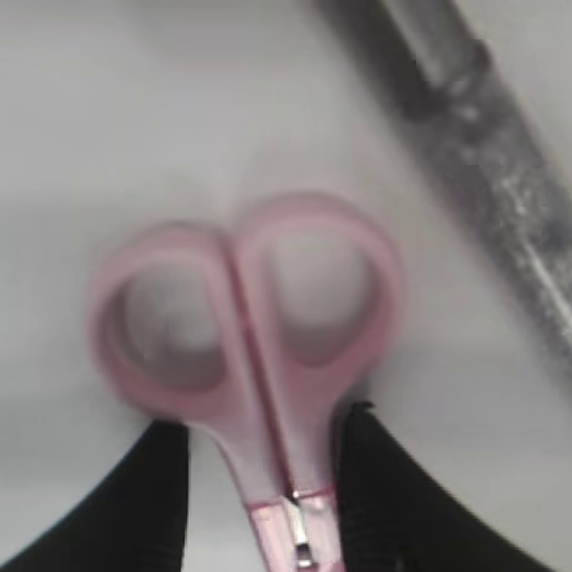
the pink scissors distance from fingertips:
1 centimeter.
